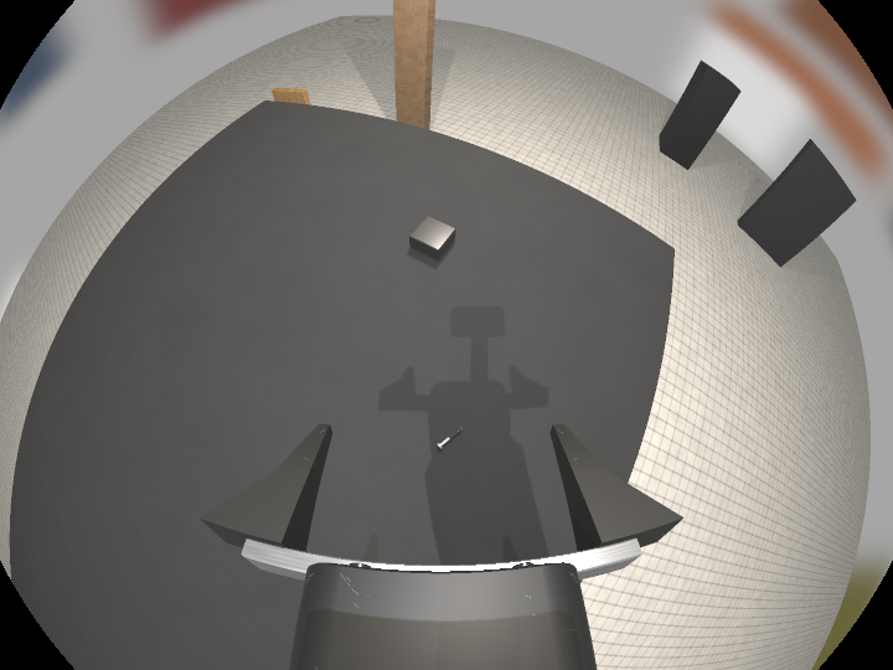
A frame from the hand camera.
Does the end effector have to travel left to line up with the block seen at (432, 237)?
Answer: yes
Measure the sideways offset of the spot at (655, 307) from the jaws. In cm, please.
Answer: It's 27.0 centimeters to the right.
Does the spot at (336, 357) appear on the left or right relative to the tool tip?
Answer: That's left.
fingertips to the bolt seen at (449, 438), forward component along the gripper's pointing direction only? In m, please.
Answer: Approx. 0.103 meters.
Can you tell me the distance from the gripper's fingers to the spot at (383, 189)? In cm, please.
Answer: Looks like 35.9 centimeters.
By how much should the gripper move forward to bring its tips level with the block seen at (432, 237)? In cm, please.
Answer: Still 25.6 centimeters.
